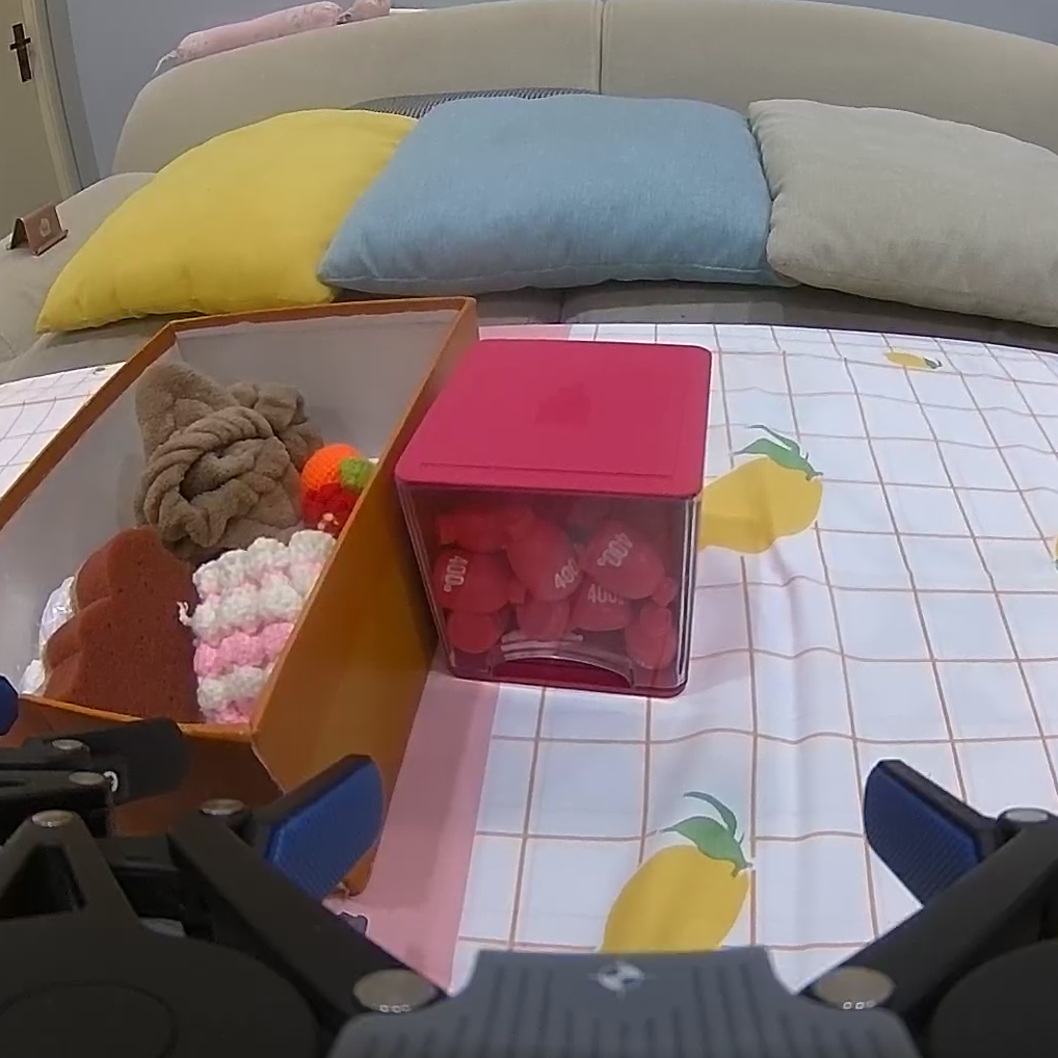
1. To slide the orange box at [369, 366] away from the centre of the photo, which side of it should you push on, right or left?
Options: right | left
right
2. Which vertical line of a 3x3 composition grid lies closer to the orange box at [369, 366]: left or right?
Options: right | left
left
